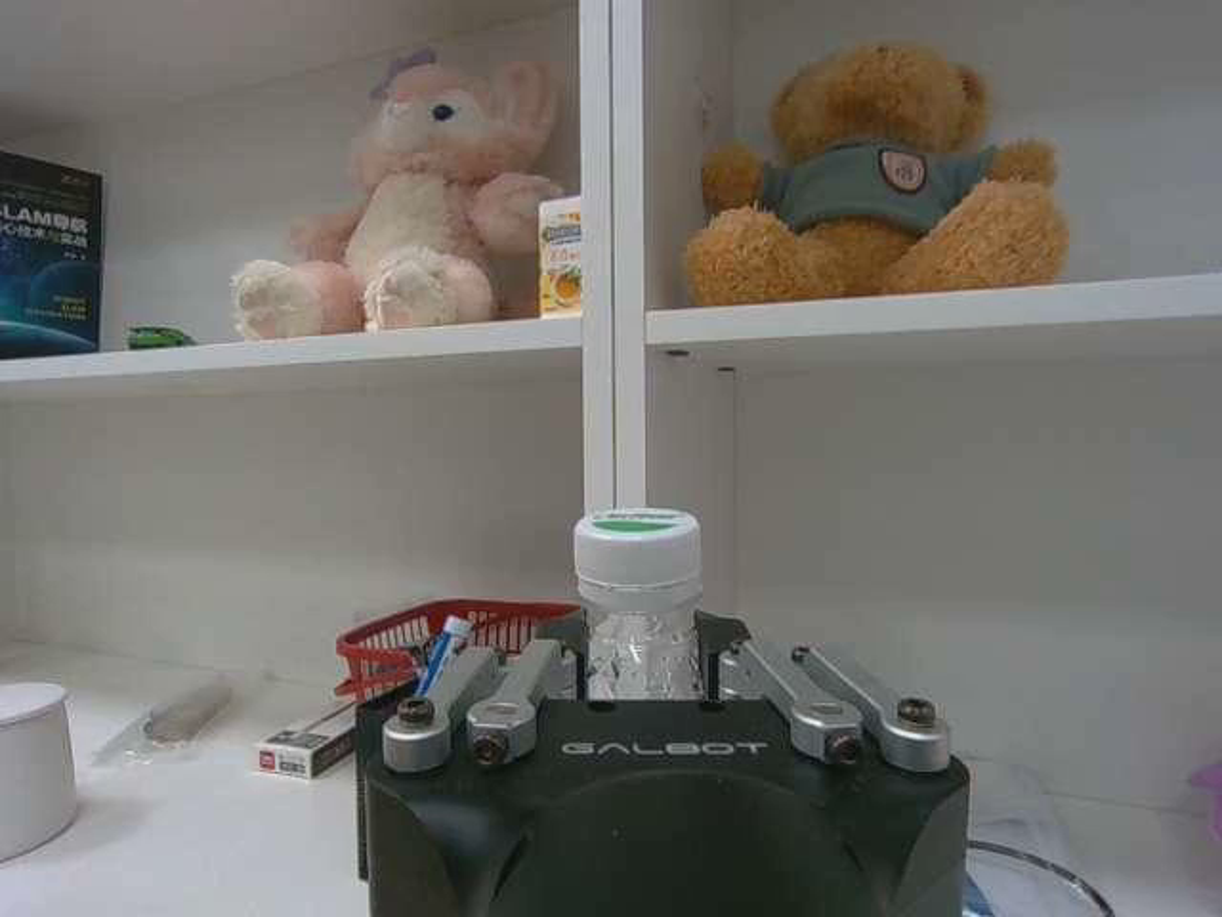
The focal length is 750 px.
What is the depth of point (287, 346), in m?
0.511
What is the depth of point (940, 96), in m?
0.496
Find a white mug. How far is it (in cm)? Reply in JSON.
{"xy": [29, 767], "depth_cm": 49.9}
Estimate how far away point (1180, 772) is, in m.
0.533
